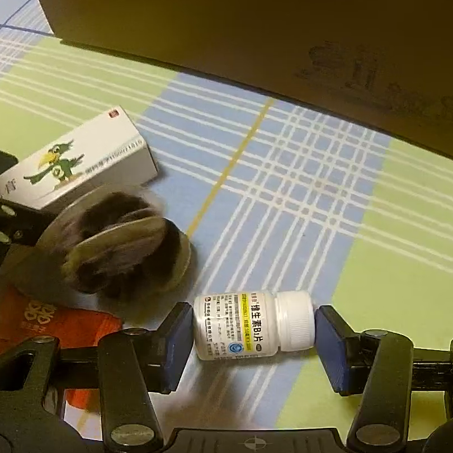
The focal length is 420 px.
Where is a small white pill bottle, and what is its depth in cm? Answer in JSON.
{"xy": [235, 325], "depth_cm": 14.1}
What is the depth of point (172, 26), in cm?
23.3
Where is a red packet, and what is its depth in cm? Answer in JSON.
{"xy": [24, 317], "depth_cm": 16.4}
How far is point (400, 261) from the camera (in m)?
0.196
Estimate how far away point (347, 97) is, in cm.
22.4
